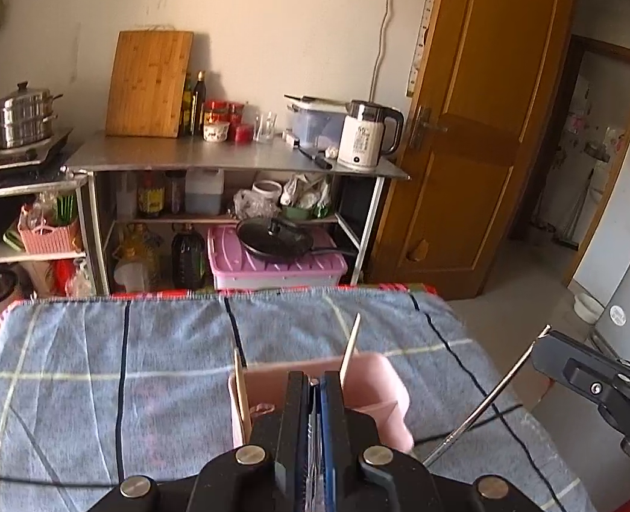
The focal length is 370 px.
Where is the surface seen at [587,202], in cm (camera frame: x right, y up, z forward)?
(293.1, 64.0, 319.1)

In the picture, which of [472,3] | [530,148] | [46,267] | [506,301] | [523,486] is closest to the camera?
[523,486]

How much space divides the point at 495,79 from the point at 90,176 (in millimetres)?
1602

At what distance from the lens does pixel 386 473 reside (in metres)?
0.070

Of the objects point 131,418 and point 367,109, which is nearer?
point 131,418

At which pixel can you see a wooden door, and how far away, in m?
(477, 104), 1.386 m

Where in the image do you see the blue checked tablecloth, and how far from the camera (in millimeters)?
[91, 406], 364 millimeters

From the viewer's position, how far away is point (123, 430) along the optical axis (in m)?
0.345

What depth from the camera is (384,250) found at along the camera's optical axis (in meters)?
1.670

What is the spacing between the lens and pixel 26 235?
3.235 feet

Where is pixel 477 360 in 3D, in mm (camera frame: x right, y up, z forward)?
(270, -170, 558)

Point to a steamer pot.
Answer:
(22, 117)

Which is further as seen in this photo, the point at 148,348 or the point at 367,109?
the point at 367,109

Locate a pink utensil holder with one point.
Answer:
[384,397]

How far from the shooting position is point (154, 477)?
0.310 m

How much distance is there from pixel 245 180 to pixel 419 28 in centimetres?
112.2

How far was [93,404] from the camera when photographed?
0.367 metres

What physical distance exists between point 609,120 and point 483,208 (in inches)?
104.91

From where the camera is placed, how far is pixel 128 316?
505 millimetres

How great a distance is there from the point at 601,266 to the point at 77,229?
126.10 inches

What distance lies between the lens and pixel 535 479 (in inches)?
14.12
